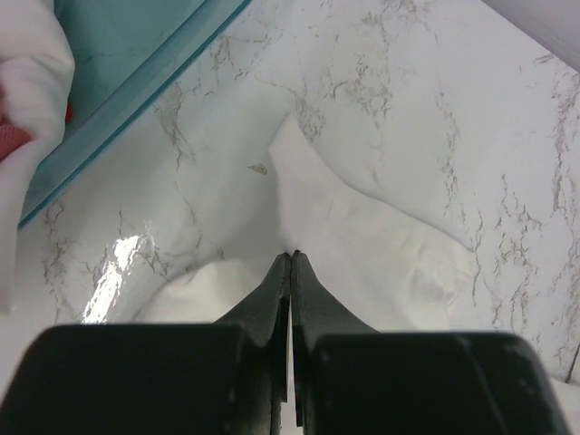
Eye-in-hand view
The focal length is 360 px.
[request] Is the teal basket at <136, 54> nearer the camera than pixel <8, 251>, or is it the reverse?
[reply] Pixel <8, 251>.
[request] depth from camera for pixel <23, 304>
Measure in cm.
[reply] Approx. 18.9 centimeters.
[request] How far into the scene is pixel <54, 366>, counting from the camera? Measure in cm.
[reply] Approx. 3.2 centimeters.
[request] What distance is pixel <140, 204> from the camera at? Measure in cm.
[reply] Approx. 20.0 centimeters.
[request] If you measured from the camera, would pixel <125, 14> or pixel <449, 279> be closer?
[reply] Pixel <125, 14>.
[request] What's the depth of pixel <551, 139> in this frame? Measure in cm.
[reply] Approx. 26.4 centimeters.
